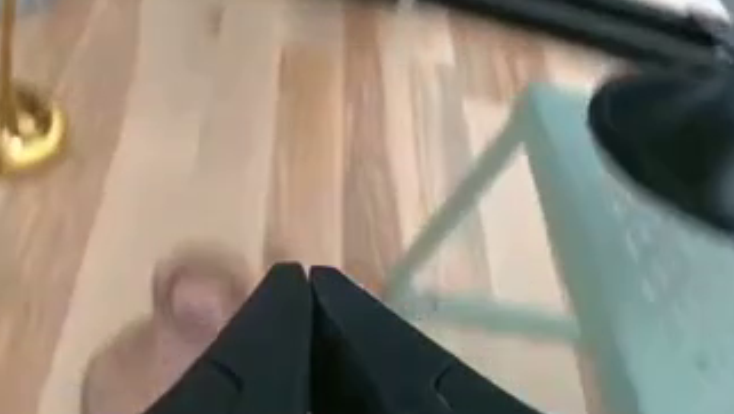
Q: Which has the larger distance to the camera, pixel <604, 273> or pixel <99, 44>?
A: pixel <99, 44>
Q: Is pixel <172, 405> more remote from the camera than pixel <229, 5>? True or false?
A: False.
Q: is the camera less than 50 inches away from pixel <421, 94>
True or false?
A: True.
Q: Tell me how far into the scene pixel <554, 339> sits, measured from the camera. Give it in inches. Number only.
A: 16.7
